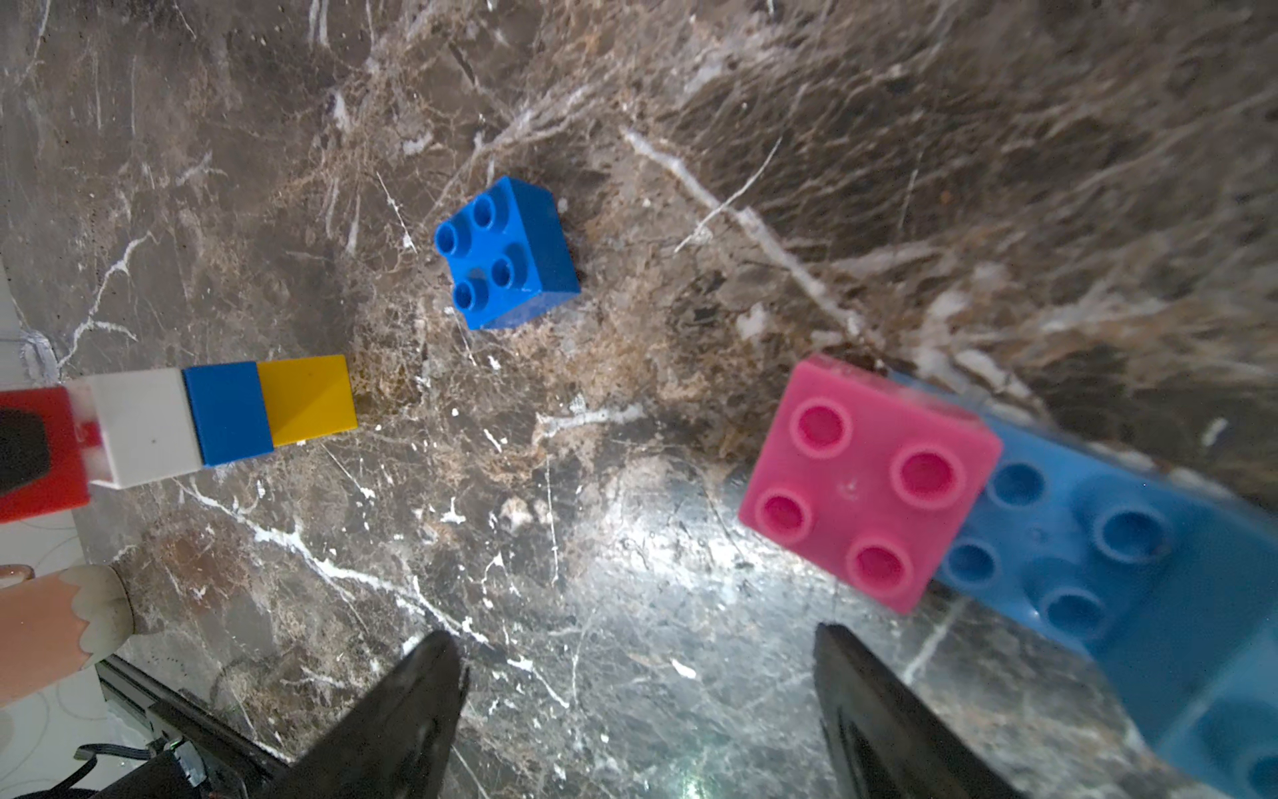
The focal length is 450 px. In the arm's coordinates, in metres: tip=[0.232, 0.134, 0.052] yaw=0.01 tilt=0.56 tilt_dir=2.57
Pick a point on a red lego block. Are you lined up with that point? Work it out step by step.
Red lego block: pixel (876, 461)
Going straight down, the gripper lands at: (709, 555)
Offset right in the picture ≈ 0.040 m
Offset up in the picture ≈ 0.045 m
Picture right, in the arm's axes = (cos(yaw), sin(yaw)) = (cos(0.01), sin(0.01)) = (1.000, 0.010)
Picture up, in the arm's axes = (-sin(yaw), cos(yaw)) = (-0.010, 1.000)
Move = offset right * picture right + offset up * picture up = 0.040 * (1.000, 0.010) + 0.045 * (-0.010, 1.000) = (0.040, 0.045) m
New position = tip + move = (0.232, 0.134) + (0.040, 0.045) = (0.272, 0.179) m
Length of the move = sqrt(0.040^2 + 0.045^2) = 0.060 m
Lined up (within 0.02 m)? 0.060 >= 0.02, so no
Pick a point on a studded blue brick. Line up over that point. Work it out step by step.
Studded blue brick: pixel (503, 245)
Going straight down, the gripper lands at: (709, 555)
Offset right in the picture ≈ -0.056 m
Offset up in the picture ≈ 0.084 m
Picture right, in the arm's axes = (cos(yaw), sin(yaw)) = (cos(0.01), sin(0.01)) = (1.000, 0.010)
Picture up, in the arm's axes = (-sin(yaw), cos(yaw)) = (-0.010, 1.000)
Move = offset right * picture right + offset up * picture up = -0.056 * (1.000, 0.010) + 0.084 * (-0.010, 1.000) = (-0.057, 0.083) m
New position = tip + move = (0.232, 0.134) + (-0.057, 0.083) = (0.175, 0.217) m
Length of the move = sqrt((-0.057)^2 + 0.083^2) = 0.101 m
Lined up already (within 0.02 m)? 0.101 >= 0.02, so no
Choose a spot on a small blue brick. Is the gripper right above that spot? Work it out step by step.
Small blue brick: pixel (223, 389)
Going straight down, the gripper lands at: (709, 555)
Offset right in the picture ≈ -0.159 m
Offset up in the picture ≈ 0.042 m
Picture right, in the arm's axes = (cos(yaw), sin(yaw)) = (cos(0.01), sin(0.01)) = (1.000, 0.010)
Picture up, in the arm's axes = (-sin(yaw), cos(yaw)) = (-0.010, 1.000)
Move = offset right * picture right + offset up * picture up = -0.159 * (1.000, 0.010) + 0.042 * (-0.010, 1.000) = (-0.159, 0.040) m
New position = tip + move = (0.232, 0.134) + (-0.159, 0.040) = (0.073, 0.174) m
Length of the move = sqrt((-0.159)^2 + 0.040^2) = 0.164 m
Lined up (within 0.02 m)? 0.164 >= 0.02, so no
